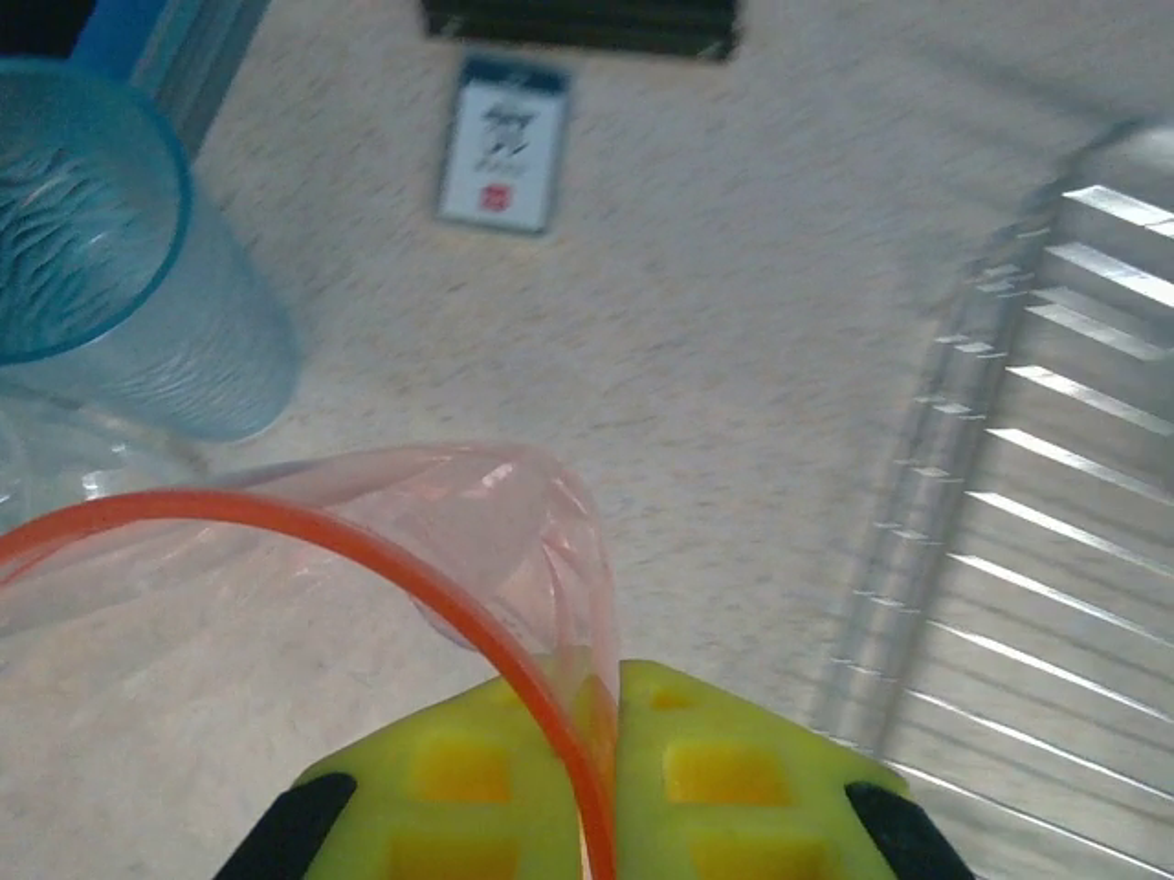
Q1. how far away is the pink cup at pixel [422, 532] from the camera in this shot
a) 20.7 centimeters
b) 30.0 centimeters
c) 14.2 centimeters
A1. b

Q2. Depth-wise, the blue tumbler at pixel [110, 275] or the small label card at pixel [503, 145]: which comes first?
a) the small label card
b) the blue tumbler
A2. b

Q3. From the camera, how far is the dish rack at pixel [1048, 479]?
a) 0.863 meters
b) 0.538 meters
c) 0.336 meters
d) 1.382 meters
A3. c

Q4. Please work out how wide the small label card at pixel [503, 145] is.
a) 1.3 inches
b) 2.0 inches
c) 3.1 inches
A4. b

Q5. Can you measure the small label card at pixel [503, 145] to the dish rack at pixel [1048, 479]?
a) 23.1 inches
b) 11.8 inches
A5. b

